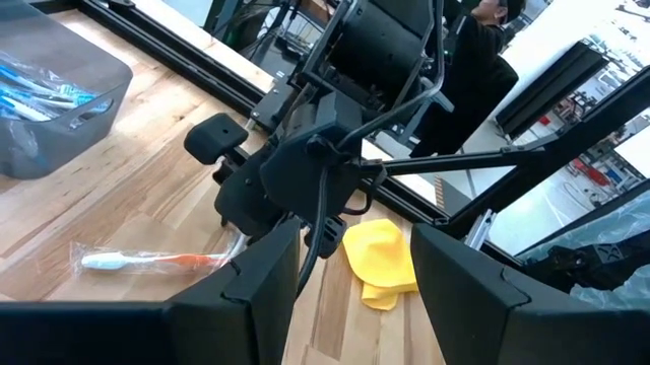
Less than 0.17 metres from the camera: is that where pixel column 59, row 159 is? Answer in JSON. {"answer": false}
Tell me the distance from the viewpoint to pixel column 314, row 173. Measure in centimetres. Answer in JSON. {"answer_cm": 21}
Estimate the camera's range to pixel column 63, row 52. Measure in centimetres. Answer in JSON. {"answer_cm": 35}
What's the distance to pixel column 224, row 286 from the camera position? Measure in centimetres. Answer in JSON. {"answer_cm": 6}
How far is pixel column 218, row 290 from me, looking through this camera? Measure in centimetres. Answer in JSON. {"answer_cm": 6}
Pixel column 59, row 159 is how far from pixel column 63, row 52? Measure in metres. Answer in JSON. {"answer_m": 0.12}
